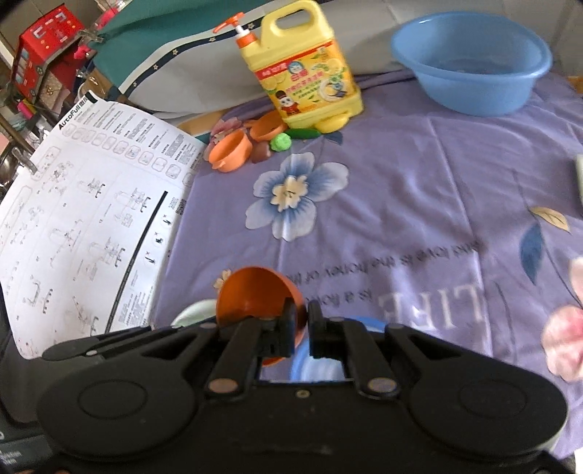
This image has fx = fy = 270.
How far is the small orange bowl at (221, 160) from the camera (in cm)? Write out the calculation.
Real size ≈ 9.1 cm
Edges: (212, 168), (248, 138)
Size in the image = √((248 − 212)² + (168 − 138)²) = 47 px
Depth = focal length × real size ÷ size in the image = 270 × 9.1 ÷ 47 = 52.3 cm
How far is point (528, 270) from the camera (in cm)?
19.7
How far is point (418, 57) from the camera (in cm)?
37.5
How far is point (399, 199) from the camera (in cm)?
31.3
